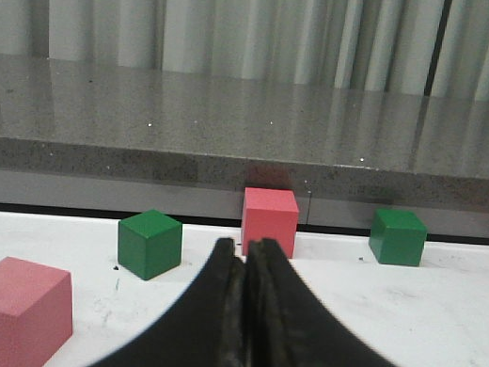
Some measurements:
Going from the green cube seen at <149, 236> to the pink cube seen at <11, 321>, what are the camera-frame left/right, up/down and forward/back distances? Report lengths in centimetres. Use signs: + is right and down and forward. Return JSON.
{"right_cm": -6.2, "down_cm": 3.6, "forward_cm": -13.7}
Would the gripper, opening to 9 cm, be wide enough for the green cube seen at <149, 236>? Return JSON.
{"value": true}
